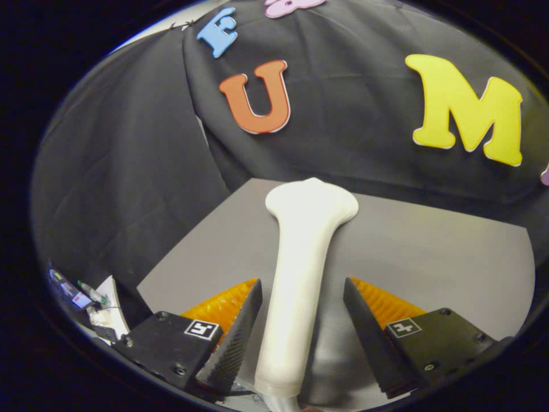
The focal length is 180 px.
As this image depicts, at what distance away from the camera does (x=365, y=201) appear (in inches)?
9.37

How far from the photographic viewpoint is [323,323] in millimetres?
121

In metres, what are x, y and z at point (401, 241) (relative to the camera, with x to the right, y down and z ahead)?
(0.141, 0.046, 0.168)

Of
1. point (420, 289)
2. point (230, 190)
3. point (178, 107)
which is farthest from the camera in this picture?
point (230, 190)

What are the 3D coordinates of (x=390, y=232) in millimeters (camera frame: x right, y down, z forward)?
(134, 36, 182)

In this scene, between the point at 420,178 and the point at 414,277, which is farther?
the point at 420,178

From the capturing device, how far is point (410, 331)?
0.046 m

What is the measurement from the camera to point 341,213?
0.198m

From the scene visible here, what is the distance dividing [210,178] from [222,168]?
0.081 meters

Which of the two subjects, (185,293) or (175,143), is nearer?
(185,293)

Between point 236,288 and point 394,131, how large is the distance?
0.491 m

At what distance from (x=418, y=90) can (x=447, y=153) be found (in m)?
0.201

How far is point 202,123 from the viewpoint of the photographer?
0.692m

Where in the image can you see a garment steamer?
[300, 275]

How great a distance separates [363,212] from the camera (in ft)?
0.725

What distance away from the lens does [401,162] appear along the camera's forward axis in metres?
0.398

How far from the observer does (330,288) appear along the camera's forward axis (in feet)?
0.488

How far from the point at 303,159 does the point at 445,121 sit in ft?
1.490
